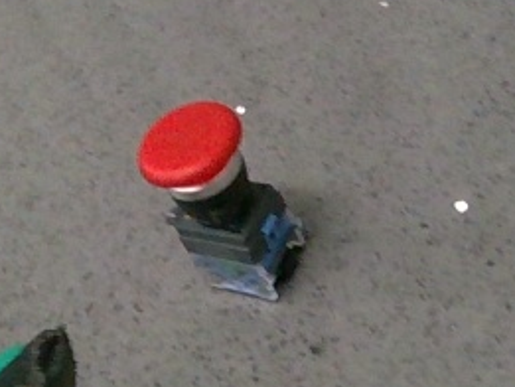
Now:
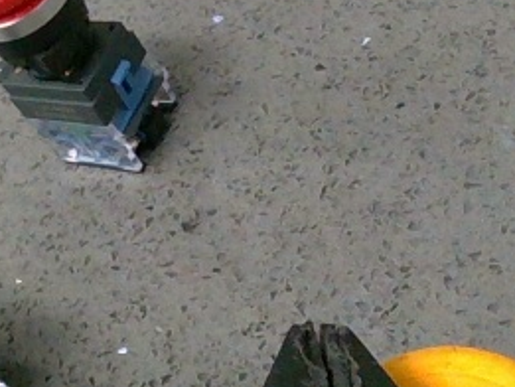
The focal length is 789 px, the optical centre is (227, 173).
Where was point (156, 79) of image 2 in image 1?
[292, 227]
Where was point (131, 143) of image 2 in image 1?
[271, 278]
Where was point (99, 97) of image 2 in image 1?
[254, 244]
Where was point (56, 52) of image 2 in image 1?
[228, 210]
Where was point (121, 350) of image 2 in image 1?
out of view
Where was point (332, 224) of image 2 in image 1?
[434, 357]
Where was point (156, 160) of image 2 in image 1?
[288, 292]
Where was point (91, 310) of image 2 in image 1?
out of view
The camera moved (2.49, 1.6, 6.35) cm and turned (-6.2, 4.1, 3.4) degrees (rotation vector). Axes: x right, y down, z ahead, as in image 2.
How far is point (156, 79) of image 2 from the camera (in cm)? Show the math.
Match in image 1: (292, 227)
Lens distortion: small
With the camera's turn undone = (292, 227) rotated by (6.2, -4.1, -3.4) degrees = (236, 139)
Shift in x = 236 - 156 = 80 px
Pixels from centre = 236 - 227 = 9 px
Depth = (focal length · move right - pixels from centre · move ahead) / shift = (789 · 2.49 - 9 · 6.35) / 80 = (1964.61 - 57.15) / 80 = 1907.46 / 80 = 23.8 cm
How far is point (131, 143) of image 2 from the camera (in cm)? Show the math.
Match in image 1: (271, 278)
Lens distortion: small
With the camera's turn undone = (271, 278) rotated by (6.2, -4.1, -3.4) degrees = (218, 191)
Shift in x = 218 - 131 = 87 px
Pixels from centre = 218 - 227 = -9 px
Depth = (focal length · move right - pixels from centre · move ahead) / shift = (789 · 2.49 - (-9) · 6.35) / 87 = (1964.61 - (-57.15)) / 87 = 2021.76 / 87 = 23.2 cm
